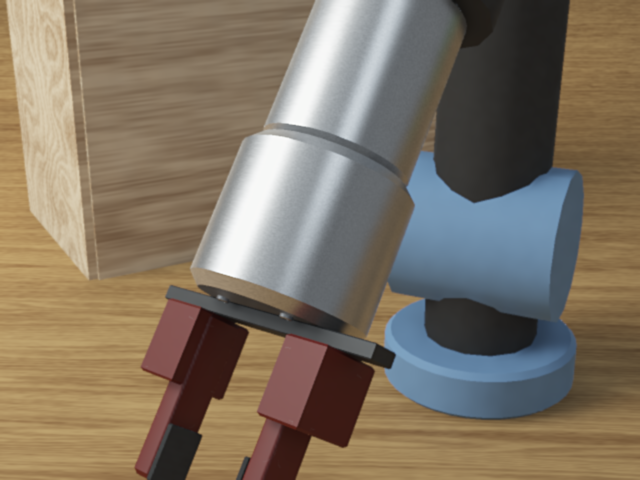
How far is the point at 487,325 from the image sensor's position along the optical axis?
676 mm

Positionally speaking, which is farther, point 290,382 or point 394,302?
point 394,302

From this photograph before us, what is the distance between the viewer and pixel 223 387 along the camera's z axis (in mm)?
394

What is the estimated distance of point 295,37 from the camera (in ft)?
2.975

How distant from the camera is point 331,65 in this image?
366 millimetres

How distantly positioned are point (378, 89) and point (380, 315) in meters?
0.475

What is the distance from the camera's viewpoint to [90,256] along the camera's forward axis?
0.883 m

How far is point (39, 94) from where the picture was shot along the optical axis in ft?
3.043

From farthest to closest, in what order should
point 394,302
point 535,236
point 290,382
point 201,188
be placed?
point 201,188
point 394,302
point 535,236
point 290,382

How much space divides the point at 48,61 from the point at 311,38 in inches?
21.88

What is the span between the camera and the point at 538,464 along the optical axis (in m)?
0.627

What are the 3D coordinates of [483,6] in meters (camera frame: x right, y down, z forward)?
(0.061, -0.087, 0.379)

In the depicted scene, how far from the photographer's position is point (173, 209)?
35.55 inches

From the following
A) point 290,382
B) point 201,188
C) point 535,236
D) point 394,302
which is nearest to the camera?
point 290,382

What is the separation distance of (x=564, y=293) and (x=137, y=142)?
386 millimetres

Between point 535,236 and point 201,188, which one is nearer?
point 535,236

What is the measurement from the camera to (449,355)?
685mm

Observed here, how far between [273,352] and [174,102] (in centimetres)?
24.6

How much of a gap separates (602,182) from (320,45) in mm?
832

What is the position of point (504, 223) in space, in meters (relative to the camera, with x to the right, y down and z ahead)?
(0.116, -0.010, 0.639)

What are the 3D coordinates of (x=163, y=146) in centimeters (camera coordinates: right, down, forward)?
(-13.6, -8.1, 87.9)

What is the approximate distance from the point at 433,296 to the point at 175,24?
13.25 inches
